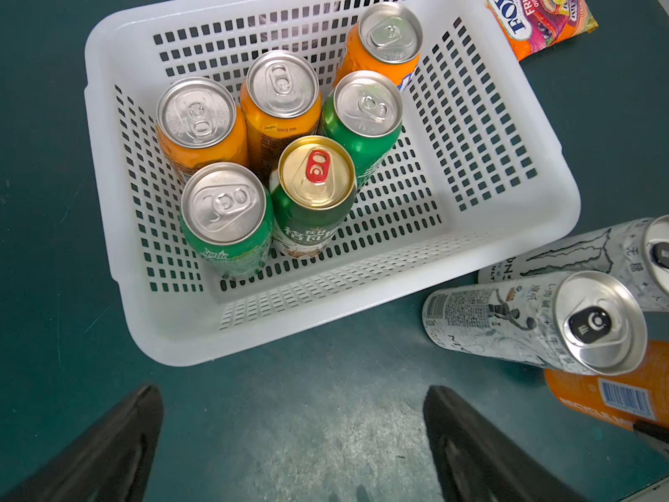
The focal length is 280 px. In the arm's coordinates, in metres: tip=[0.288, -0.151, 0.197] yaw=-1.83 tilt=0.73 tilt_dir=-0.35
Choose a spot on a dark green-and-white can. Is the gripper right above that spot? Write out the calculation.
Dark green-and-white can: at (226, 204)
Where the gripper would land: (278, 349)
Error right in the picture ≈ -0.038 m
Error up in the picture ≈ 0.093 m
Picture right, in the arm's axes = (cos(yaw), sin(yaw)) = (cos(-1.83), sin(-1.83)) = (-0.256, -0.967)
Picture up, in the arm's axes = (-sin(yaw), cos(yaw)) = (0.967, -0.256)
Move = error right × picture right + error up × picture up = -0.038 × (-0.256, -0.967) + 0.093 × (0.967, -0.256) = (0.100, 0.013) m
Goal = tip + move = (0.288, -0.151) + (0.100, 0.013) = (0.388, -0.138) m
Length of the move = √(0.100² + 0.013²) = 0.101 m
Lined up (within 0.02 m)? 0.101 ≥ 0.02, so no
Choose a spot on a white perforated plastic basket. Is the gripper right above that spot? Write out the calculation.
White perforated plastic basket: at (471, 194)
Where the gripper would land: (278, 349)
Error right in the picture ≈ 0.200 m
Error up in the picture ≈ 0.145 m
Picture right, in the arm's axes = (cos(yaw), sin(yaw)) = (cos(-1.83), sin(-1.83)) = (-0.256, -0.967)
Picture up, in the arm's axes = (-sin(yaw), cos(yaw)) = (0.967, -0.256)
Move = error right × picture right + error up × picture up = 0.200 × (-0.256, -0.967) + 0.145 × (0.967, -0.256) = (0.089, -0.231) m
Goal = tip + move = (0.288, -0.151) + (0.089, -0.231) = (0.377, -0.382) m
Length of the move = √(0.089² + (-0.231)²) = 0.248 m
Lined up (within 0.02 m)? 0.248 ≥ 0.02, so no
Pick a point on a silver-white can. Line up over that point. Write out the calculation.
Silver-white can: at (566, 321)
Where the gripper would land: (278, 349)
Error right in the picture ≈ 0.159 m
Error up in the picture ≈ 0.025 m
Picture right, in the arm's axes = (cos(yaw), sin(yaw)) = (cos(-1.83), sin(-1.83)) = (-0.256, -0.967)
Picture up, in the arm's axes = (-sin(yaw), cos(yaw)) = (0.967, -0.256)
Move = error right × picture right + error up × picture up = 0.159 × (-0.256, -0.967) + 0.025 × (0.967, -0.256) = (-0.017, -0.160) m
Goal = tip + move = (0.288, -0.151) + (-0.017, -0.160) = (0.271, -0.311) m
Length of the move = √((-0.017)² + (-0.160)²) = 0.161 m
Lined up to begin with (within 0.02 m)? 0.161 ≥ 0.02, so no
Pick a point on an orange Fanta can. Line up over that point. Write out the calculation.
Orange Fanta can: at (385, 37)
Where the gripper would land: (278, 349)
Error right in the picture ≈ 0.079 m
Error up in the picture ≈ 0.229 m
Picture right, in the arm's axes = (cos(yaw), sin(yaw)) = (cos(-1.83), sin(-1.83)) = (-0.256, -0.967)
Picture up, in the arm's axes = (-sin(yaw), cos(yaw)) = (0.967, -0.256)
Move = error right × picture right + error up × picture up = 0.079 × (-0.256, -0.967) + 0.229 × (0.967, -0.256) = (0.201, -0.135) m
Goal = tip + move = (0.288, -0.151) + (0.201, -0.135) = (0.489, -0.286) m
Length of the move = √(0.201² + (-0.135)²) = 0.242 m
Lined up to begin with (within 0.02 m)? 0.242 ≥ 0.02, so no
